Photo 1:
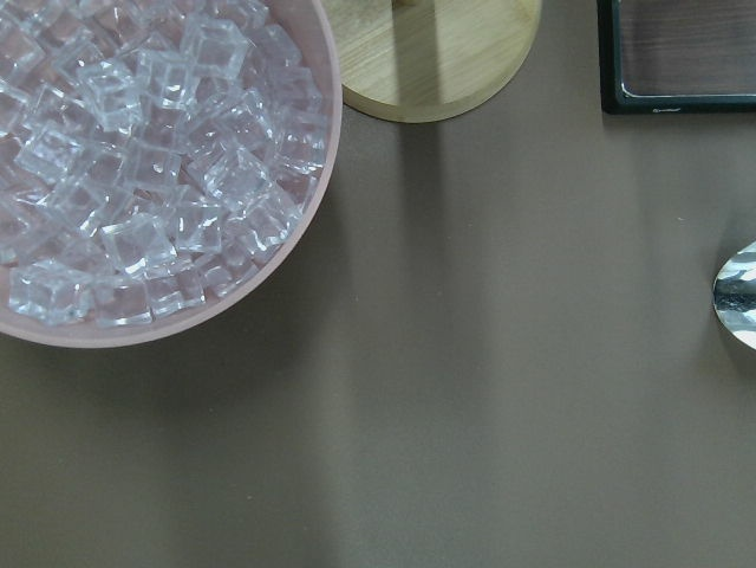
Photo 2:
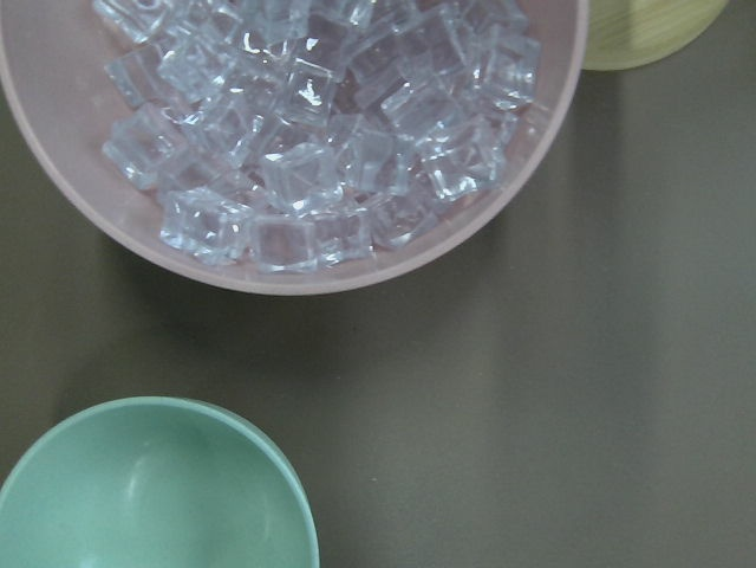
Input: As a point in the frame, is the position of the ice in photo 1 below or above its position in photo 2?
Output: below
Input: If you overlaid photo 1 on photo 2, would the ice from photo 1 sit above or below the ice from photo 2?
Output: below
